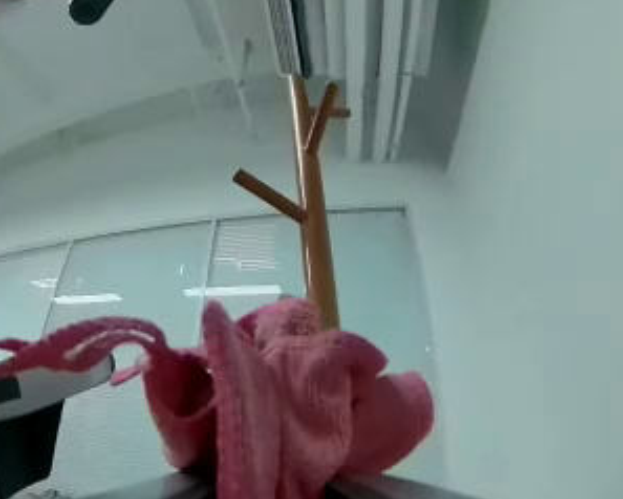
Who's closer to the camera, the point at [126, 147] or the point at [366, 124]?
The point at [366, 124], I think.
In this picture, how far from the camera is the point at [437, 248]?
I'd say 1.43 meters.
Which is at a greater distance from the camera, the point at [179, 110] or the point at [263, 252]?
the point at [179, 110]
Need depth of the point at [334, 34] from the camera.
The point at [334, 34] sits about 1.27 meters away.
